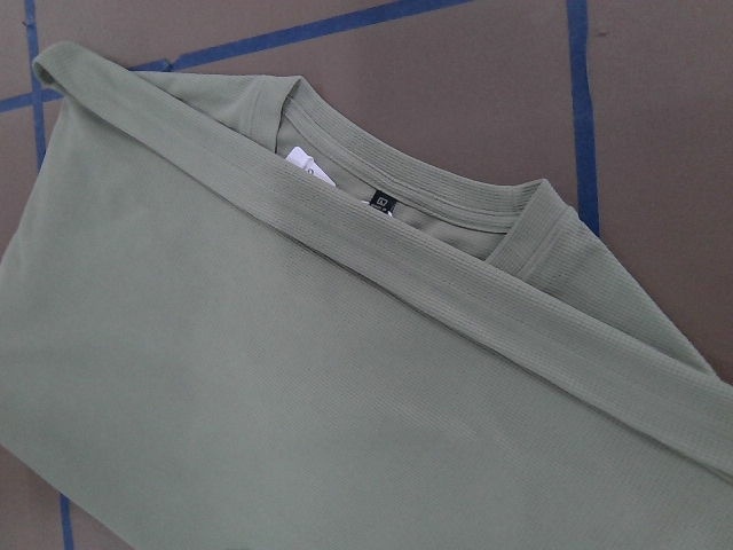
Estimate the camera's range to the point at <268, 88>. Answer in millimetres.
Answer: Around 343 mm.
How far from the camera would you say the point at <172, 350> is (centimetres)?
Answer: Around 37.5 cm.
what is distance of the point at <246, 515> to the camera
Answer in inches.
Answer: Around 13.9 in.
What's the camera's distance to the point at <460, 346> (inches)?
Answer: Around 12.1 in.
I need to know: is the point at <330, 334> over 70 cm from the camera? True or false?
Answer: False.
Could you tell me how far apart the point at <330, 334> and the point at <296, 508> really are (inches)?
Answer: Around 4.6 in.
